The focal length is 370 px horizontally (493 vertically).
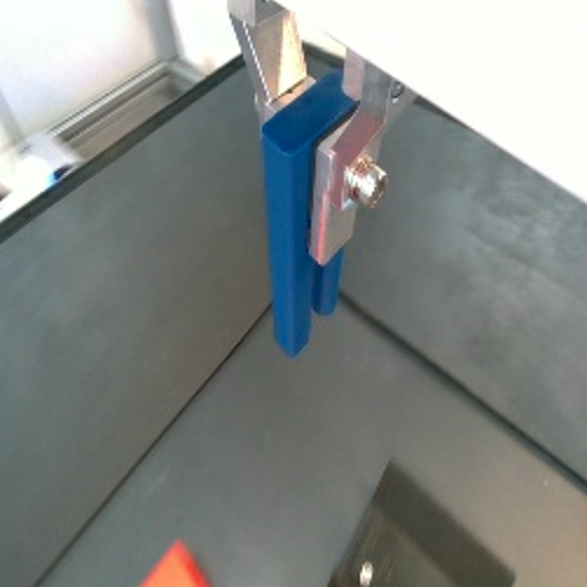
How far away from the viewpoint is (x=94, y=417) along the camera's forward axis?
0.364 m

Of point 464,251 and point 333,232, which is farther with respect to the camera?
point 464,251

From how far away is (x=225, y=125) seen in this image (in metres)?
0.452

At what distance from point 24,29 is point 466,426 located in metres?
0.901

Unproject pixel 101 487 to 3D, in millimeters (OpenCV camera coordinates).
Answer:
(-196, 149, 366)

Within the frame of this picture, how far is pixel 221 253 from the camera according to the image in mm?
445

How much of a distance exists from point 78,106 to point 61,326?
61.2cm

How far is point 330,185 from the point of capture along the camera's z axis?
0.115m

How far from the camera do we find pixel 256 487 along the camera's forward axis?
14.96 inches

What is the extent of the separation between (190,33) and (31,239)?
659mm

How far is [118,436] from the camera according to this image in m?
0.376

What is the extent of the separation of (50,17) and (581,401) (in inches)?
38.22

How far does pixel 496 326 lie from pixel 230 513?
322 mm

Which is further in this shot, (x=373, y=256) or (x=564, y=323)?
(x=373, y=256)

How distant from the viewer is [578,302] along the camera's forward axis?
14.68 inches

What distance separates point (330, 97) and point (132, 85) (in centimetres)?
86.0

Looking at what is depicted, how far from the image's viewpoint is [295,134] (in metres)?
0.117

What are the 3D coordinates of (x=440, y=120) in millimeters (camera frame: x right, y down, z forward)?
(174, -154, 434)

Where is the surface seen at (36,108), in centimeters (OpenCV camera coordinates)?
(-52.9, -28.6, 73.5)

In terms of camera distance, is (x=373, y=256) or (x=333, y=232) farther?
(x=373, y=256)

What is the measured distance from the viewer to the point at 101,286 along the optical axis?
37.0 cm
